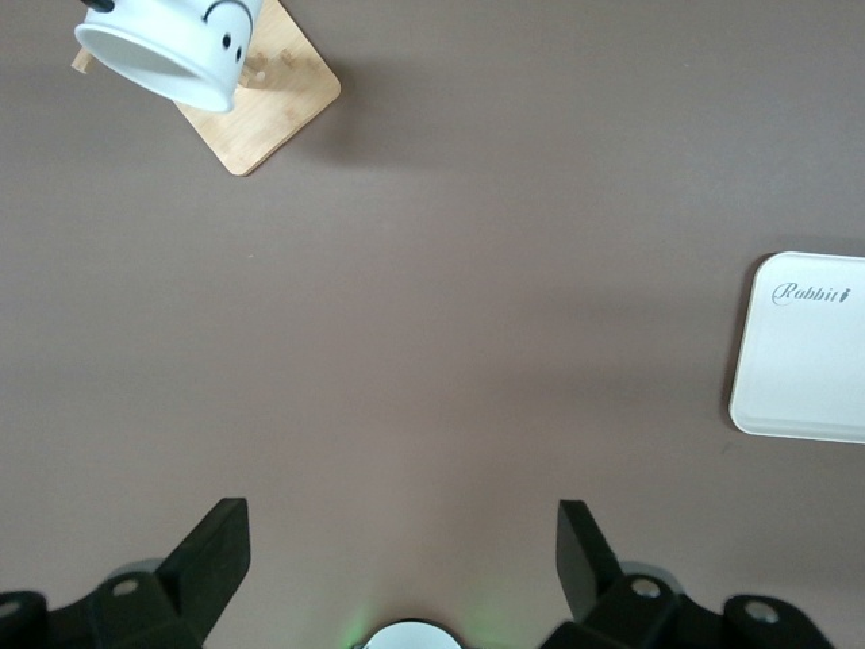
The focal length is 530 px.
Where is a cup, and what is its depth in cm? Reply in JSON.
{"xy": [181, 47], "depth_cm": 30.8}
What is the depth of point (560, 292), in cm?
61.7
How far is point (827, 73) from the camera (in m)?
0.563
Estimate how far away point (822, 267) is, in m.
0.597
